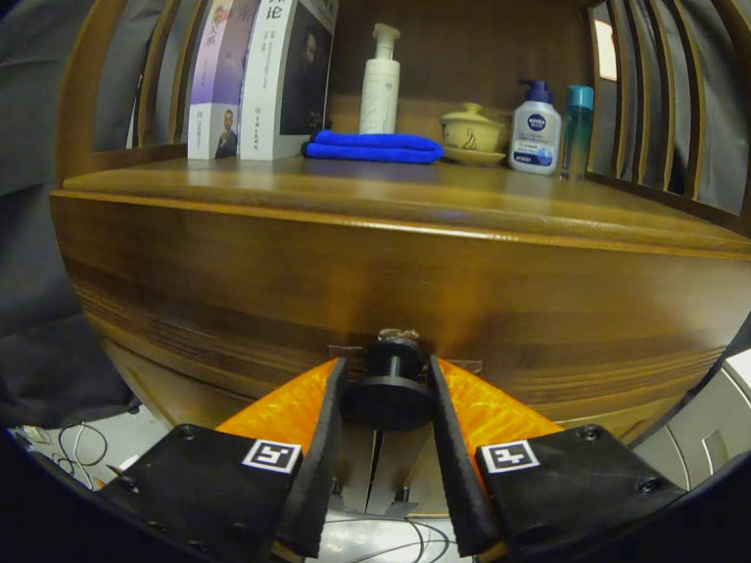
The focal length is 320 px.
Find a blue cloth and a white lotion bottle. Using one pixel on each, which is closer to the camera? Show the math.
Blue cloth: pixel (345, 147), depth ≈ 30.3 cm
White lotion bottle: pixel (537, 119), depth ≈ 33.9 cm
Comparison: 30.3 < 33.9
Answer: blue cloth
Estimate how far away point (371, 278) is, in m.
0.133
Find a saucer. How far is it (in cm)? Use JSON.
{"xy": [467, 157], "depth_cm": 34.7}
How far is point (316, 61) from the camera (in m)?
0.327
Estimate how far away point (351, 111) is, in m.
0.435
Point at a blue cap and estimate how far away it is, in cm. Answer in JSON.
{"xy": [580, 93], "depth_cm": 30.3}
